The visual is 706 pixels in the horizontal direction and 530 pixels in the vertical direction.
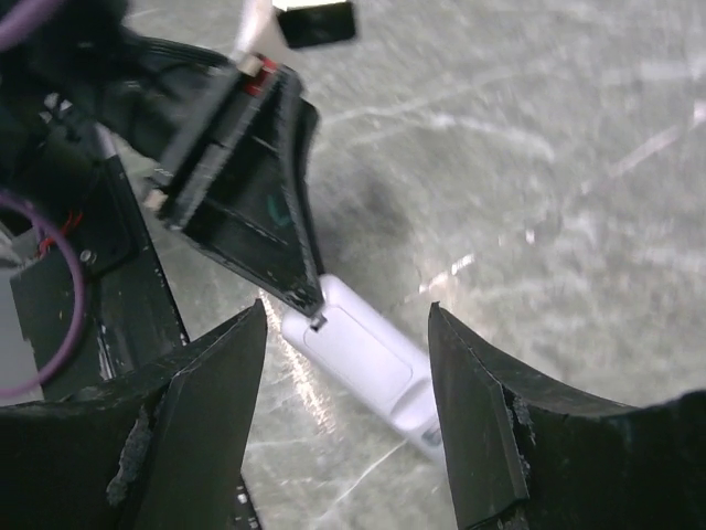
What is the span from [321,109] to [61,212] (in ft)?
0.802

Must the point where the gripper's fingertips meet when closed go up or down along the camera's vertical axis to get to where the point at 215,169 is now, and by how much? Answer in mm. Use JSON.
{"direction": "up", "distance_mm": 64}

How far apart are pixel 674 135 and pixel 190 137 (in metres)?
0.331

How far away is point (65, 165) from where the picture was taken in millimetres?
361

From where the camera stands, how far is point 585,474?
5.1 centimetres

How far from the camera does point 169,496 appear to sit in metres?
0.077

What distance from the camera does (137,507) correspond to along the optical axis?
0.069 metres

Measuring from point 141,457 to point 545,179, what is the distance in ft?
1.050

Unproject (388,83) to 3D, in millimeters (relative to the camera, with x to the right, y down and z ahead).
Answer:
(25, -158, 382)

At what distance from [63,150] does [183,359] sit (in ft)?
1.165

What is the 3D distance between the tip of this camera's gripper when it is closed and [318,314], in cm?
8.5

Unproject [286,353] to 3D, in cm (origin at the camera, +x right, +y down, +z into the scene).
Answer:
(-5.4, 6.6, 31.3)

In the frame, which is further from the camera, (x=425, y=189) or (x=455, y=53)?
(x=455, y=53)

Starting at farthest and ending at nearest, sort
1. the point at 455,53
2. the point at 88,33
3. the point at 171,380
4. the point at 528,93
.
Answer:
the point at 455,53 > the point at 528,93 > the point at 88,33 > the point at 171,380

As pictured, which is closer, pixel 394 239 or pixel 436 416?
pixel 436 416

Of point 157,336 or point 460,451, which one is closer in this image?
point 460,451

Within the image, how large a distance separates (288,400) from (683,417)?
288 mm

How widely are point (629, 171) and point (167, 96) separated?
1.010 ft

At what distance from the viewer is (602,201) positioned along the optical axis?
307 mm

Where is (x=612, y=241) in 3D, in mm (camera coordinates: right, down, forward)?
(173, -15, 296)

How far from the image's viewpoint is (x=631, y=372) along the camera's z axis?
0.265 m

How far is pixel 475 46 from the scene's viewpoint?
0.378m

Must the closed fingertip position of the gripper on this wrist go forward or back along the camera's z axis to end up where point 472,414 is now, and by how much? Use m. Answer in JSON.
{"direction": "back", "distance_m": 0.060}

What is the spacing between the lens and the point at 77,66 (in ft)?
0.737

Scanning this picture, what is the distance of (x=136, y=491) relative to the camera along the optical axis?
67 millimetres

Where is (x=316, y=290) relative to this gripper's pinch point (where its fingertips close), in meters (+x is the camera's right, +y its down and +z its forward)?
(-0.018, -0.004, 0.077)

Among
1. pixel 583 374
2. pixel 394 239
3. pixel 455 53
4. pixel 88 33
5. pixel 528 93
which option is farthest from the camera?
pixel 455 53
